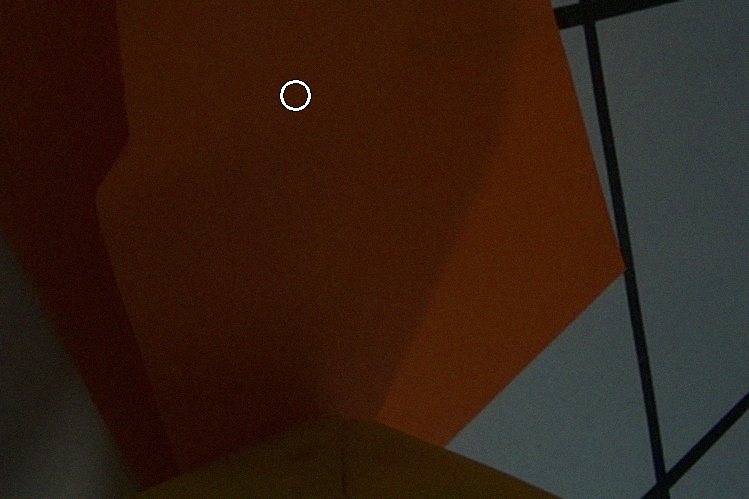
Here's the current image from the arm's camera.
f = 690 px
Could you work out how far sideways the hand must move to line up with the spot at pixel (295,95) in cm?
left by 0.5 cm
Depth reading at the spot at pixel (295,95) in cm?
8.7 cm
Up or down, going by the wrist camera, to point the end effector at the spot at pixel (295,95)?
up
